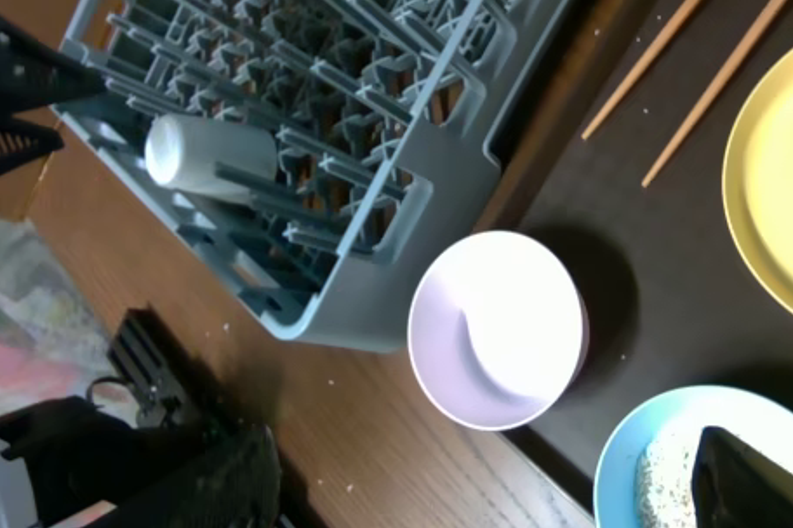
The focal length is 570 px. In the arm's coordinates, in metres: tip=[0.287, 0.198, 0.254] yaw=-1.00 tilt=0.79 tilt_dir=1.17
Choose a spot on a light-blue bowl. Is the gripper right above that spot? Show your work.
Light-blue bowl: pixel (720, 407)
Spot straight below the gripper: (699, 412)
Offset right in the picture ≈ 0.011 m
Offset up in the picture ≈ 0.002 m
Picture right, in the arm's axes = (cos(yaw), sin(yaw)) = (cos(-1.00), sin(-1.00)) = (0.540, -0.841)
Picture up, in the arm's axes = (-sin(yaw), cos(yaw)) = (0.841, 0.540)
Move = offset right × picture right + offset up × picture up = 0.011 × (0.540, -0.841) + 0.002 × (0.841, 0.540) = (0.008, -0.008) m
Goal = tip + move = (0.287, 0.198) + (0.008, -0.008) = (0.295, 0.190) m
Length of the move = √(0.008² + (-0.008)²) = 0.011 m
Lined up (within 0.02 m)? 0.011 < 0.02, so yes
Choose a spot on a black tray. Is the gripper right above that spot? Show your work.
Black tray: pixel (689, 325)
Spot straight below the gripper: (699, 412)
Offset right in the picture ≈ -0.006 m
Offset up in the picture ≈ 0.048 m
Picture right, in the arm's axes = (cos(yaw), sin(yaw)) = (cos(-1.00), sin(-1.00)) = (0.540, -0.841)
Picture up, in the arm's axes = (-sin(yaw), cos(yaw)) = (0.841, 0.540)
Move = offset right × picture right + offset up × picture up = -0.006 × (0.540, -0.841) + 0.048 × (0.841, 0.540) = (0.037, 0.031) m
Goal = tip + move = (0.287, 0.198) + (0.037, 0.031) = (0.324, 0.229) m
Length of the move = √(0.037² + 0.031²) = 0.048 m
Lined up (within 0.02 m)? 0.048 ≥ 0.02, so no
